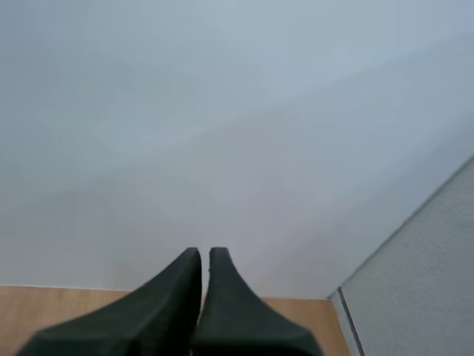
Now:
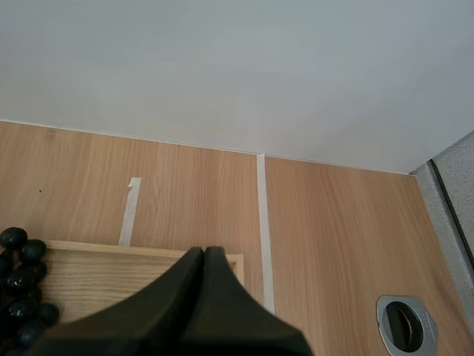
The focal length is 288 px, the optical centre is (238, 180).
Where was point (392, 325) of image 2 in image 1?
out of view
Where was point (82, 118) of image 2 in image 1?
[86, 281]
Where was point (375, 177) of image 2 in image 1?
[302, 304]
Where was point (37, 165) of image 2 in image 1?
[49, 320]
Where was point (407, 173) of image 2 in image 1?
[324, 298]
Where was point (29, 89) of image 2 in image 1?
[54, 268]
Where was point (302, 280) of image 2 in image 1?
out of view
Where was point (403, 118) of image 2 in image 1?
[305, 268]
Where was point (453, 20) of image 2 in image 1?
[307, 228]
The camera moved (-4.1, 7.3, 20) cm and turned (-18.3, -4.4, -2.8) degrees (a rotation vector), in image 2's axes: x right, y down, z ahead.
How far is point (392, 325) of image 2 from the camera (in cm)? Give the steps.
In image 1: out of view, so can't triangulate
Depth ~ 34.6 cm
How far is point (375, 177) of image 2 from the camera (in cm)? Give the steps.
In image 1: (302, 304)
Lens distortion: small
With the camera's turn undone = (302, 304) rotated by (18.3, 4.4, 2.8) degrees = (316, 210)
Disparity in x = 316 - 375 = -59 px
Pixels from centre = 316 - 238 = 78 px
Depth = (focal length * move right - pixels from centre * move ahead) / disparity = (288 * (-4.1) - 78 * 20) / (-59) = (-1180.8 - 1560) / (-59) = -2740.8 / (-59) = 46.5 cm
